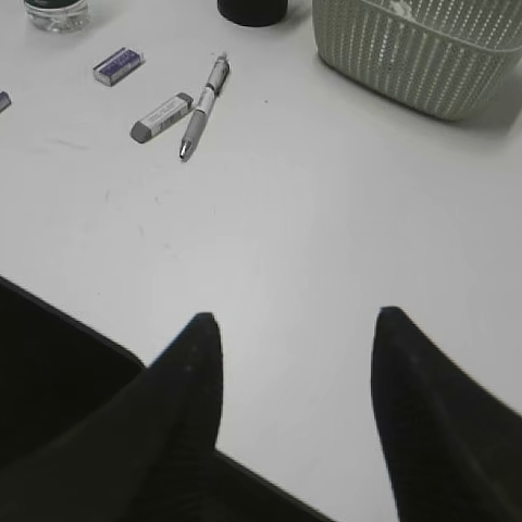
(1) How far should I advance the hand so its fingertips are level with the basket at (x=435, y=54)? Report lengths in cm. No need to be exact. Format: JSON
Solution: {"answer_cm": 37}
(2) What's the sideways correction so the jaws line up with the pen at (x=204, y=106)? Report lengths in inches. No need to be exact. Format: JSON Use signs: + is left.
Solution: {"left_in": 3}
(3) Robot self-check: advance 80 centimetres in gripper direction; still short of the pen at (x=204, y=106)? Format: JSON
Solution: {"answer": false}
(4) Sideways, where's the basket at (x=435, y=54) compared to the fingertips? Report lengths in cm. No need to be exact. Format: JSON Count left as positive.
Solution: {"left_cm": -12}
